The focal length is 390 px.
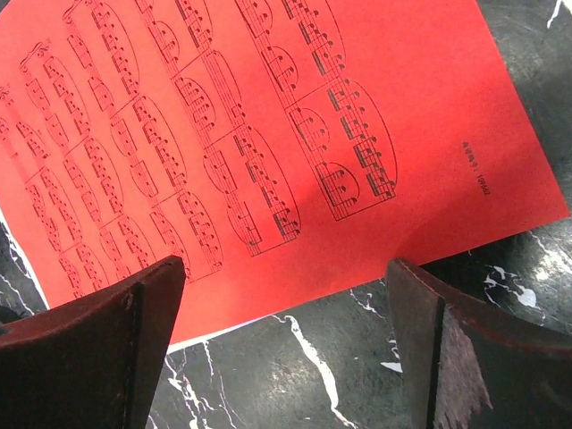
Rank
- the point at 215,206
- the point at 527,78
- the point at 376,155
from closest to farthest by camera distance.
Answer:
the point at 527,78
the point at 376,155
the point at 215,206

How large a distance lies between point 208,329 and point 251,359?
0.028m

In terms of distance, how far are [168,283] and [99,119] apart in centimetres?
12.0

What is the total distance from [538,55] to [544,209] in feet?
0.158

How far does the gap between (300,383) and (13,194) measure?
222mm

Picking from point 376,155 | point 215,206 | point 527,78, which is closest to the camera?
point 527,78

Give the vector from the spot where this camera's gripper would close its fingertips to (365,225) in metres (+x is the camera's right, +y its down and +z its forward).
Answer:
(0.032, -0.015, 0.003)

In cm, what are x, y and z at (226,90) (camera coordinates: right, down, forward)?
(-2.5, -5.3, 16.9)

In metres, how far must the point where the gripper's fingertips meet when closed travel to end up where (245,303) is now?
0.050

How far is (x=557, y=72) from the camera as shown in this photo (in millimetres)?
113

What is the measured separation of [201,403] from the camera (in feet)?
0.724

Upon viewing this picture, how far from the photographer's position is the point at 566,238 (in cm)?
12.1

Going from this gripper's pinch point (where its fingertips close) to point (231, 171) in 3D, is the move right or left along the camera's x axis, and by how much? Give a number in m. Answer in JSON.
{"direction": "left", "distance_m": 0.023}

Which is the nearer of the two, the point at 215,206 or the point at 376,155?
the point at 376,155

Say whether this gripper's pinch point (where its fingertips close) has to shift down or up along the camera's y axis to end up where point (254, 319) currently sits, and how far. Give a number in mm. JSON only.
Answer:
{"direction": "down", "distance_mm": 32}

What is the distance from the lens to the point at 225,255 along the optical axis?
0.188m

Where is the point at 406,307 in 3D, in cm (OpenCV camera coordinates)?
(3.8, 3.0, 12.1)

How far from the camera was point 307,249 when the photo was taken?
167 millimetres

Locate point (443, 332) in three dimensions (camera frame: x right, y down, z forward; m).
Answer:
(0.037, 0.028, 0.089)

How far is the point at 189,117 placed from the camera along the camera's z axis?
7.12 inches

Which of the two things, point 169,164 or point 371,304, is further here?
point 169,164

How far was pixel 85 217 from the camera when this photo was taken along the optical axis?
0.232 metres

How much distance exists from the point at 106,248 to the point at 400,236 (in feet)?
0.556

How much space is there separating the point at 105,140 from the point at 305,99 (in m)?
0.119

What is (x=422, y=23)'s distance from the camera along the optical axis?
0.128m

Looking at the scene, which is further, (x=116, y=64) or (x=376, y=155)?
(x=116, y=64)

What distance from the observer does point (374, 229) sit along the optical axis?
5.94 inches
